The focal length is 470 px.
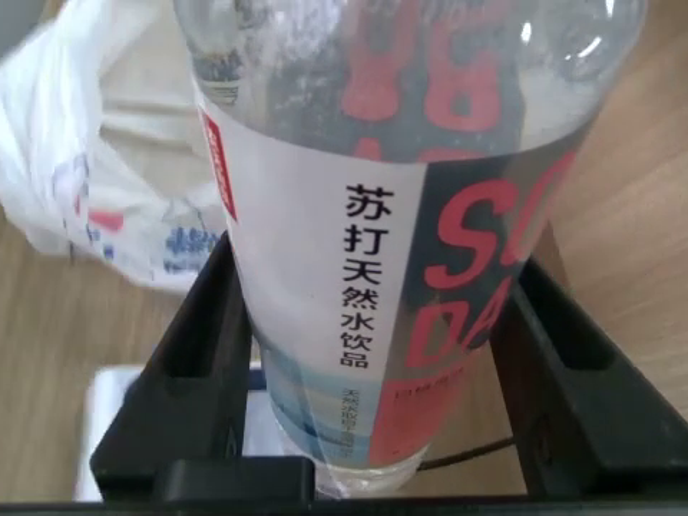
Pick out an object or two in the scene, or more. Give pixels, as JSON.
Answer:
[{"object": "clear soda water bottle", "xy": [396, 214]}]

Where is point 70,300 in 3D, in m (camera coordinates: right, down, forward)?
(-0.152, 0.024, 0.253)

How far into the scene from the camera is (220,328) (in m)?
0.089

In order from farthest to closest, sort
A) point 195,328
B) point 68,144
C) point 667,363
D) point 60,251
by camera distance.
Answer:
point 667,363
point 60,251
point 68,144
point 195,328

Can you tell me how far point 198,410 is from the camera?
2.79 inches

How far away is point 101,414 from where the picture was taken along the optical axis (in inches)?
7.60

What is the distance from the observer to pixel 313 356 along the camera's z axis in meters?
0.088

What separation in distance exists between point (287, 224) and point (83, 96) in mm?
213

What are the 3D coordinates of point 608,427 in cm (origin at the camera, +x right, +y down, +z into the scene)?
(3.9, 2.5, 7.0)

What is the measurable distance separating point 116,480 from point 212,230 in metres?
0.250

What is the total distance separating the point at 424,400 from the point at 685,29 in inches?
17.03

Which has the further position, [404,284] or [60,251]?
[60,251]

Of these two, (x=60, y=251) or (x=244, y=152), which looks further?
(x=60, y=251)

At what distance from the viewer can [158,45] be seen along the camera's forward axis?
315mm

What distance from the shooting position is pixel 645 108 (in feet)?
1.362

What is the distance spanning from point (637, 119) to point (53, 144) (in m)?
0.453

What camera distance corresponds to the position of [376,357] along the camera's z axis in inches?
3.32

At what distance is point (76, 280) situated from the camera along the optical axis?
0.258m
